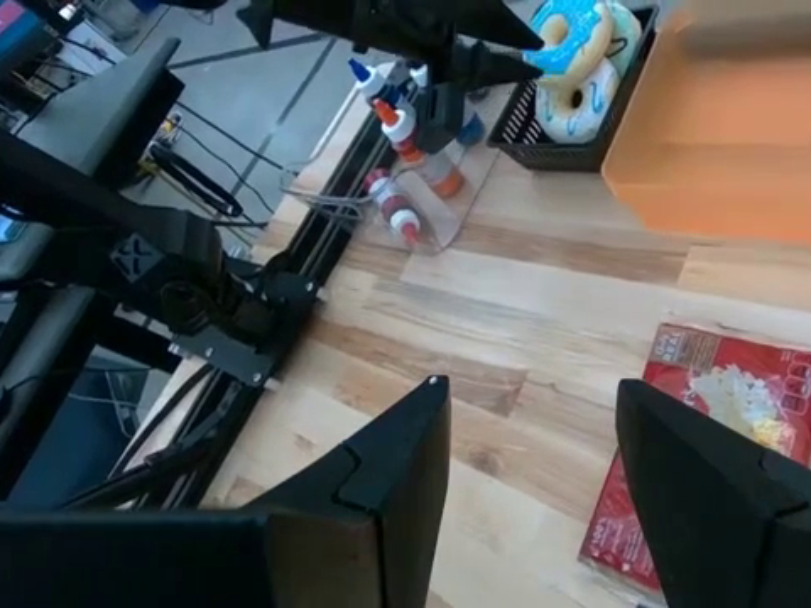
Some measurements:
### If this image were projected onto a see-through screen, is the red popcorn packet located at (751,382) on the right or left for viewers on the projector's side?
Right.

### Sideways bump of the red popcorn packet located at (751,382) with the gripper: leading edge is right or left, camera view?
Right.

